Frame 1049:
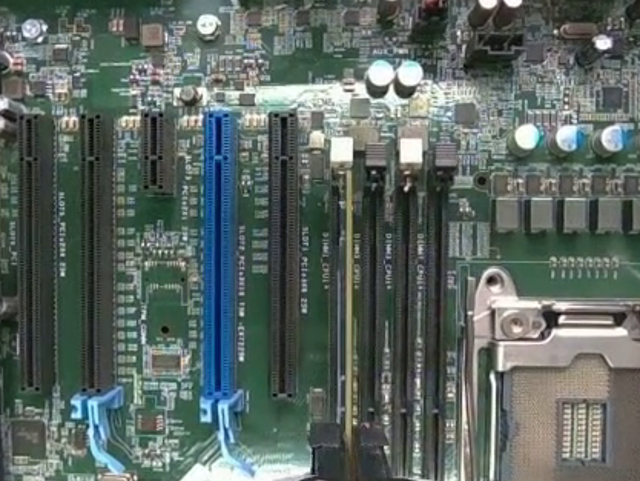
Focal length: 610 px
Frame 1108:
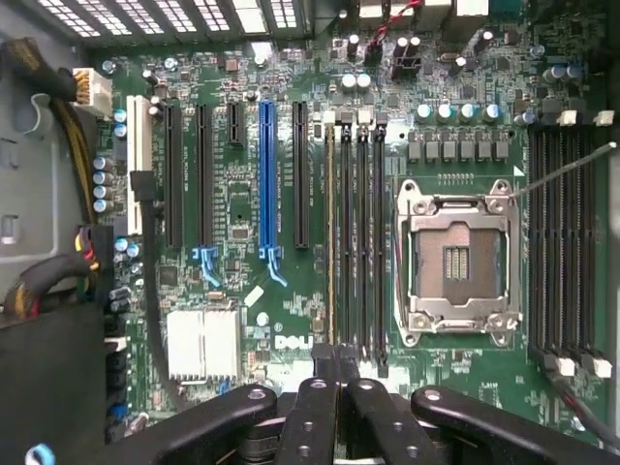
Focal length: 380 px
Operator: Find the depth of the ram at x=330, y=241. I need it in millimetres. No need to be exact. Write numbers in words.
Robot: Two hundred thirty-seven millimetres.
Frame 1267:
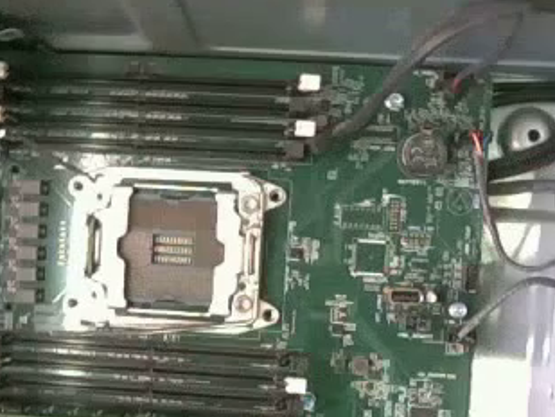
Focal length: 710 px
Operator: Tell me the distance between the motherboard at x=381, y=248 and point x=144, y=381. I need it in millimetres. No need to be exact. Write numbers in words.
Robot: One hundred twenty-eight millimetres.
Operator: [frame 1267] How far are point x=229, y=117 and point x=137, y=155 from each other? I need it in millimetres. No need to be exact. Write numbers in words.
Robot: Forty-six millimetres.
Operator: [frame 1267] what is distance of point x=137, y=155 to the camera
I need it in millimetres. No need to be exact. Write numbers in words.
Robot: Three hundred thirty-four millimetres.
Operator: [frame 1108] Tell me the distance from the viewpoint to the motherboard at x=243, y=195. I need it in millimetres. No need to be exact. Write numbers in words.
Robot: Two hundred forty-two millimetres.
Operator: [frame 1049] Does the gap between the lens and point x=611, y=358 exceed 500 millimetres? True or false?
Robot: False.
